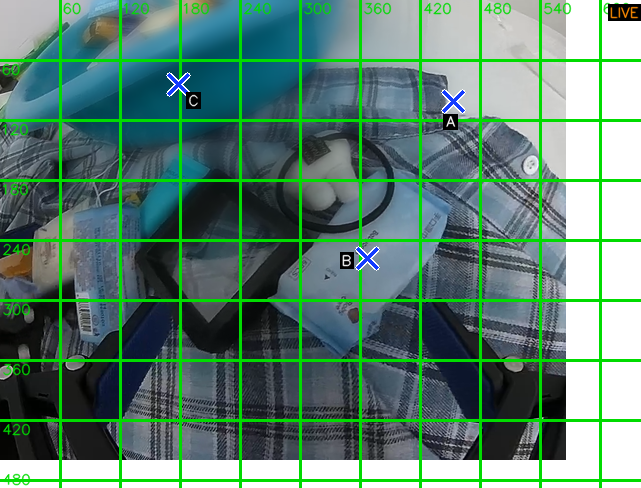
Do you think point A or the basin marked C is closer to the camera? the basin marked C
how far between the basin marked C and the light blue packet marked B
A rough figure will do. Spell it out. thirteen centimetres
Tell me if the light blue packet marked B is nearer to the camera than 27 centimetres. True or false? true
